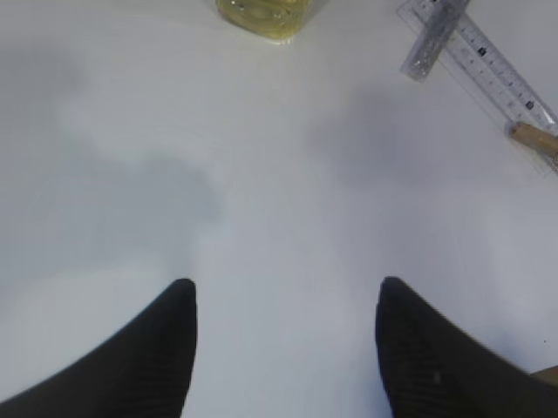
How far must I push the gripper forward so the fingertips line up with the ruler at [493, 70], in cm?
around 22.7 cm

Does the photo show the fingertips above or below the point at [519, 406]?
above

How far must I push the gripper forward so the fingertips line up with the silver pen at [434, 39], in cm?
around 23.1 cm

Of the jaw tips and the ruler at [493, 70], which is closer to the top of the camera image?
the ruler at [493, 70]

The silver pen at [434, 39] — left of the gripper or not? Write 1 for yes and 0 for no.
0

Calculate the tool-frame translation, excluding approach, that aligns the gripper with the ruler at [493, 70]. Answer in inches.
right: 6.0 in, then up: 1.7 in

